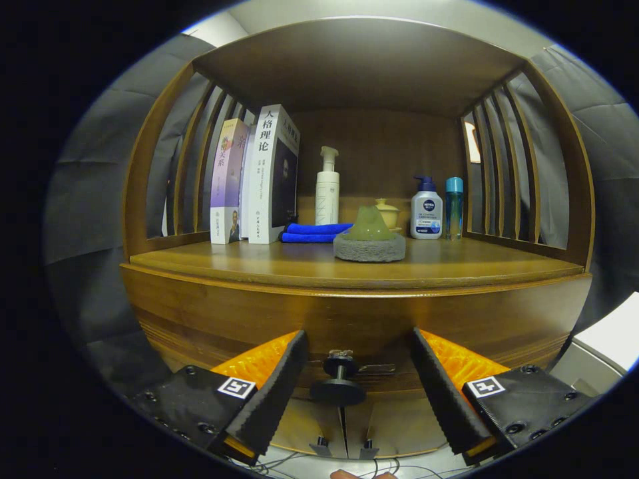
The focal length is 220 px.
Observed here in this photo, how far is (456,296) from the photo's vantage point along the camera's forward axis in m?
0.122

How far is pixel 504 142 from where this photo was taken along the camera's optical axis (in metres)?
0.254

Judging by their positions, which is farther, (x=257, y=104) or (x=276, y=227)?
(x=257, y=104)

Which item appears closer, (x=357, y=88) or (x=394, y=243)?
(x=394, y=243)

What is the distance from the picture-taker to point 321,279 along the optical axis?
0.483ft

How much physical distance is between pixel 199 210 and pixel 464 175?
0.563 m

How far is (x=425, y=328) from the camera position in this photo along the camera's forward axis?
0.128m

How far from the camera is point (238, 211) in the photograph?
1.130 ft

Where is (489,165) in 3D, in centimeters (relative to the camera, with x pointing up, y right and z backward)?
(18.1, 32.9, -31.5)

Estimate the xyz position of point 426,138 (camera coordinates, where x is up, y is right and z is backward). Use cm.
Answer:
(28.6, 24.2, -42.4)

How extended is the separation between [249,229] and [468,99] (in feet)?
1.742

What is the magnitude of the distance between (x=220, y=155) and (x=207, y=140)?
70mm

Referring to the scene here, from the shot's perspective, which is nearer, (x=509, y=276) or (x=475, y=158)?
(x=509, y=276)

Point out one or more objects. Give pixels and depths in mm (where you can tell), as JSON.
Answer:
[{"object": "blue-capped bottle", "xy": [454, 206], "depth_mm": 355}, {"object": "folded blue cloth", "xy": [313, 231], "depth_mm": 332}, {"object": "lotion pump bottle", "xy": [426, 209], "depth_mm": 364}, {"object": "black round knob", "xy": [339, 382]}, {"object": "small yellow pot", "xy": [388, 212], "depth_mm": 375}, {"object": "countertop", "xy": [357, 266], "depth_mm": 178}]

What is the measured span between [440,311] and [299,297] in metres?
0.099

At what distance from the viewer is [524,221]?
22.8 centimetres

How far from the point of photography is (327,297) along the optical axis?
0.139 metres

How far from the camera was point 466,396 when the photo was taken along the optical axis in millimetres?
49
